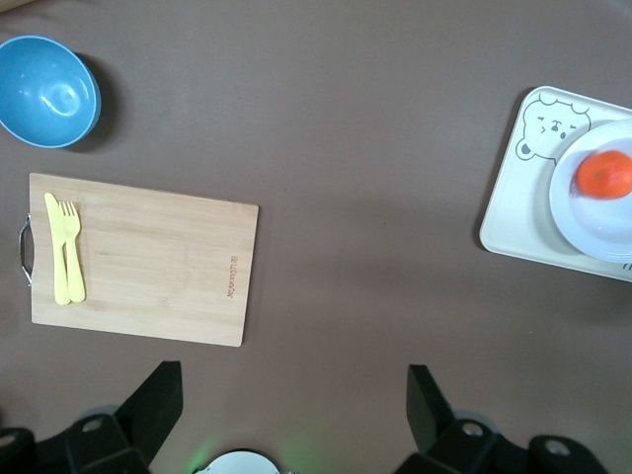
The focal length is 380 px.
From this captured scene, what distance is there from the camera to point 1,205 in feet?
1.848

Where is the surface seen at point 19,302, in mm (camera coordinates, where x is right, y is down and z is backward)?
(-475, 97, -601)

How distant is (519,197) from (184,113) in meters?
0.539

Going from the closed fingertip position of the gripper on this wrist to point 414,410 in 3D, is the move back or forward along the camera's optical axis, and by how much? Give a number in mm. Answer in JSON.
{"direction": "back", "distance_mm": 25}

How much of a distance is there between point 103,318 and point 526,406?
77.3 cm

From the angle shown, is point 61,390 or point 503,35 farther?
point 61,390

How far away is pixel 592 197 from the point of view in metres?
0.612

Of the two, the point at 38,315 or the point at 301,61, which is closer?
the point at 301,61

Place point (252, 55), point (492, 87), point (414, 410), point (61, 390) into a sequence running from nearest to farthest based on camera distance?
point (414, 410), point (252, 55), point (492, 87), point (61, 390)

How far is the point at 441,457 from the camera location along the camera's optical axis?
88 millimetres

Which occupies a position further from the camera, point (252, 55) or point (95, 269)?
point (95, 269)

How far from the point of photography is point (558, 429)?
0.741 meters

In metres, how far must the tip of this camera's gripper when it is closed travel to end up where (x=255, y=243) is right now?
0.454

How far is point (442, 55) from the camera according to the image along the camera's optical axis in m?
0.560

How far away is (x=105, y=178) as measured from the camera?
56.5cm

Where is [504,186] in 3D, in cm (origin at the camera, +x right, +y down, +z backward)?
(29.8, -8.9, -61.3)

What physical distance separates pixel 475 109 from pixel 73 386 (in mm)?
796

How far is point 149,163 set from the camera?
565 millimetres

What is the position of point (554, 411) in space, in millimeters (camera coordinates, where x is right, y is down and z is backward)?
(453, 327, -730)

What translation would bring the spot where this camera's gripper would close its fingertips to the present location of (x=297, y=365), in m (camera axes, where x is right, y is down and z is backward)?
(-0.027, 0.154, -0.500)

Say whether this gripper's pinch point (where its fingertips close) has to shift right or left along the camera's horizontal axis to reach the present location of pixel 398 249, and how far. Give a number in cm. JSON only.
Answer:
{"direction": "right", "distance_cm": 14.0}

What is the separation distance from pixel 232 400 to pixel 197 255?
0.273m

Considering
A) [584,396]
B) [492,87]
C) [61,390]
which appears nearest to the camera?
[492,87]

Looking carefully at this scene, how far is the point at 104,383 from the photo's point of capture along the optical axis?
644 mm

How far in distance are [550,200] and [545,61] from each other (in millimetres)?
215

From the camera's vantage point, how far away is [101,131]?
1.803 ft

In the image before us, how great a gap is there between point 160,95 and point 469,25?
1.505 ft
